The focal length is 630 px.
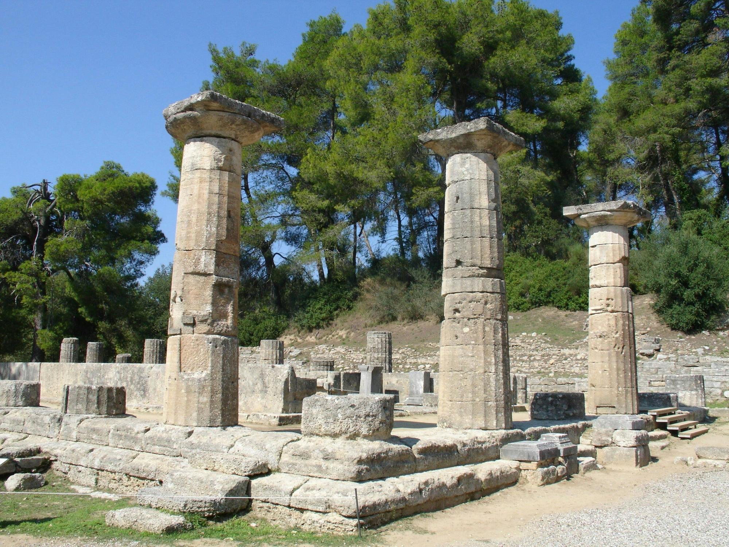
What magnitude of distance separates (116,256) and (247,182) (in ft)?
23.1

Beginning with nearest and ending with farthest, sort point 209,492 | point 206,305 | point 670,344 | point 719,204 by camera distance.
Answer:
point 209,492
point 206,305
point 670,344
point 719,204

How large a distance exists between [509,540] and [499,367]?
287 cm

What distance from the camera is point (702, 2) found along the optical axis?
992 inches

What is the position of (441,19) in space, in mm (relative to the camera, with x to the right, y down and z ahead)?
(3294, -10862, 26953)

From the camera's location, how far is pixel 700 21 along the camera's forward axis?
84.0 ft

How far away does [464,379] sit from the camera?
774 cm

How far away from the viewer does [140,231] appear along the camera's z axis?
1109 inches

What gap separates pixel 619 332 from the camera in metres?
11.4

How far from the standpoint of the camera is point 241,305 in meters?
32.0

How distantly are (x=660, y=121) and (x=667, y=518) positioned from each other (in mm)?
22921

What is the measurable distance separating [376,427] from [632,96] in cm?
2659

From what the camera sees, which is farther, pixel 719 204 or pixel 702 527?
pixel 719 204

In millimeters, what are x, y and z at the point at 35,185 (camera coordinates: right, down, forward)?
(-15023, -4025, 28844)

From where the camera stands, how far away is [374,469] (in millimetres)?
5664

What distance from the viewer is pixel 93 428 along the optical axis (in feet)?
26.5

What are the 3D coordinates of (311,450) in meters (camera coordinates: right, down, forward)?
(-0.49, 1.64, 5.84)

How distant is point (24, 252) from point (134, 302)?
18.6 ft

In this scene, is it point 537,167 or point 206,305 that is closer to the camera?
point 206,305

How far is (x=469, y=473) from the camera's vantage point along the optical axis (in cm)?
642

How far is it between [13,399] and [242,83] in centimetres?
2291

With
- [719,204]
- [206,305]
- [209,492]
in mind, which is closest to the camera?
[209,492]
